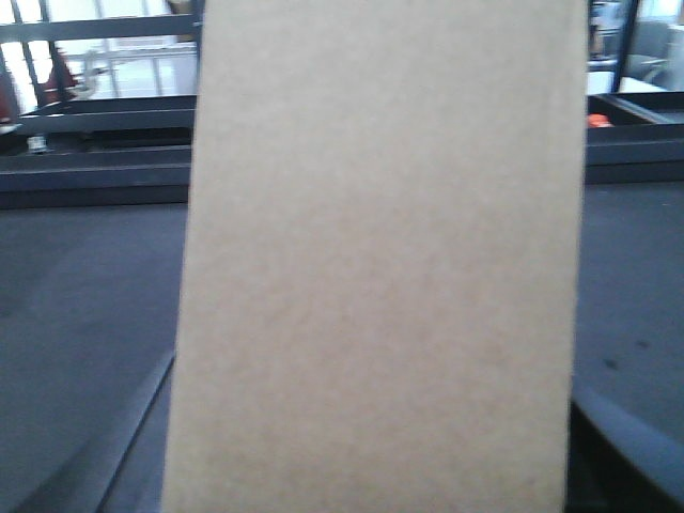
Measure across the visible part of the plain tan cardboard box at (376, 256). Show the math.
Actual span ≈ 5.8 cm
Opposite edges: (186, 245), (577, 268)
Span in the image = sqrt((577 - 186)^2 + (268 - 245)^2) = 392 px
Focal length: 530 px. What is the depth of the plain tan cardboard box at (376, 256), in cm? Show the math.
Depth = focal length * actual span / span in the image = 530 * 5.8 / 392 = 7.8 cm
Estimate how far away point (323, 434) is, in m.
0.077
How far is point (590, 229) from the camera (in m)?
0.856
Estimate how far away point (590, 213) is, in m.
0.913
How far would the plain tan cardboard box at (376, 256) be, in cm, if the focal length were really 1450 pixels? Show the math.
Depth = focal length * actual span / span in the image = 1450 * 5.8 / 392 = 21.5 cm
